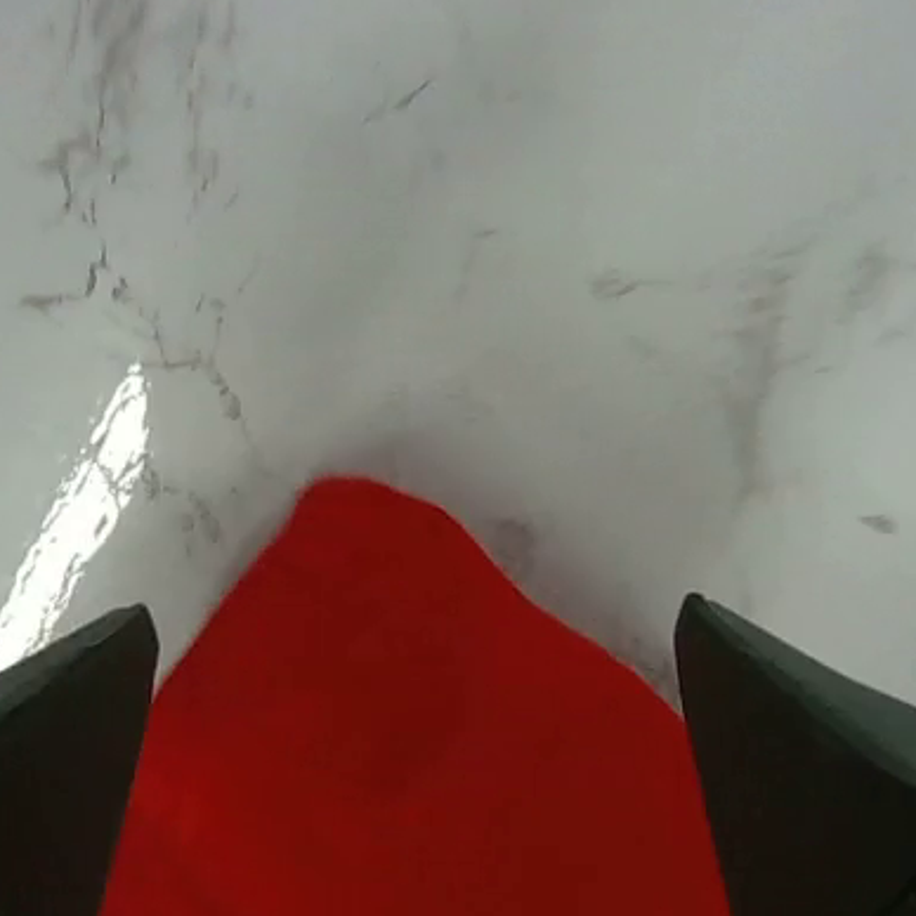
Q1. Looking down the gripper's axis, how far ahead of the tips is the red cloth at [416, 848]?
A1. 1.5 centimetres

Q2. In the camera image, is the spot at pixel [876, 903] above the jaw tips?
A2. no

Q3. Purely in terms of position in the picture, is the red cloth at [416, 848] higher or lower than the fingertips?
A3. lower

